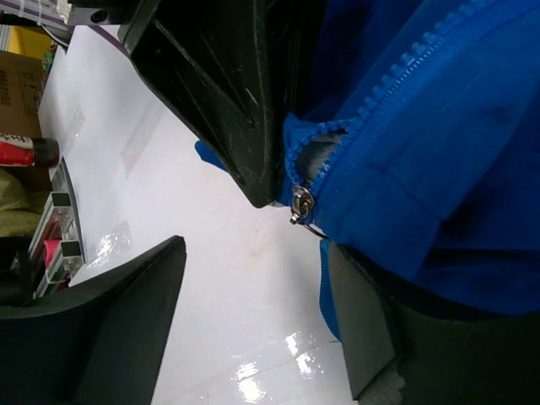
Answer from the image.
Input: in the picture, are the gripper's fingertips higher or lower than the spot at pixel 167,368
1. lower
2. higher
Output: 2
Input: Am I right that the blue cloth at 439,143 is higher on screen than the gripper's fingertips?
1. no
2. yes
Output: 2
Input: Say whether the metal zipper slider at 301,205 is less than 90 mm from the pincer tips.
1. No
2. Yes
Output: 2
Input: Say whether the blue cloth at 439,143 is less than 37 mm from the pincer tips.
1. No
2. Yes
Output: 1
